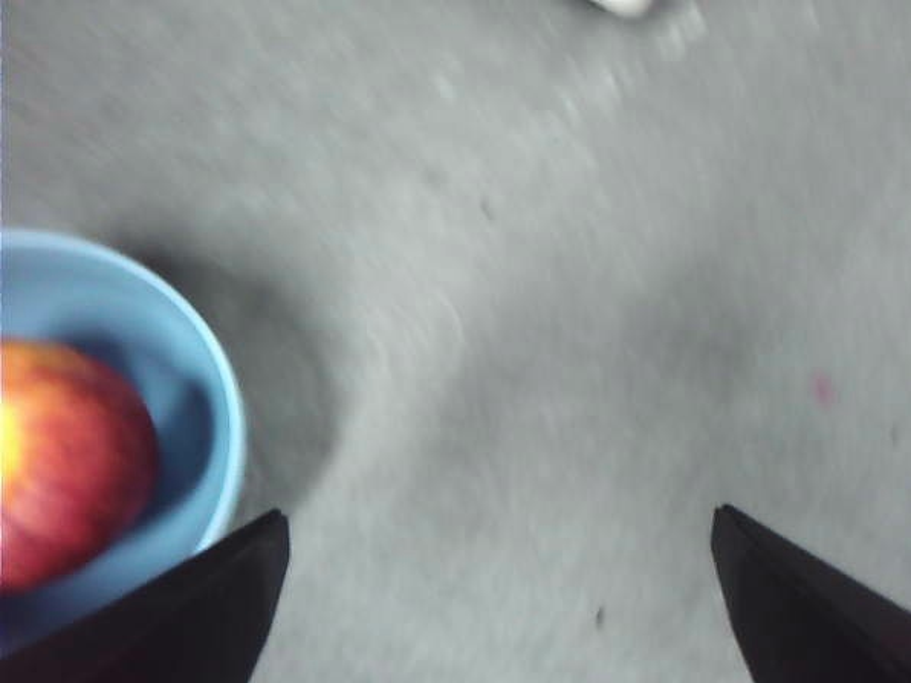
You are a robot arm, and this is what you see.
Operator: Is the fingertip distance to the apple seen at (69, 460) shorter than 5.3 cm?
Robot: no
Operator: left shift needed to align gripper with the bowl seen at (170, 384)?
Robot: yes
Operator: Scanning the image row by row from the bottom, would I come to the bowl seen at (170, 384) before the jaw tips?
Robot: no
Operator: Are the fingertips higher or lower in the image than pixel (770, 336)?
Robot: lower
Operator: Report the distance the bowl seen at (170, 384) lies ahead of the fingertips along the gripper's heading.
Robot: around 11.1 cm
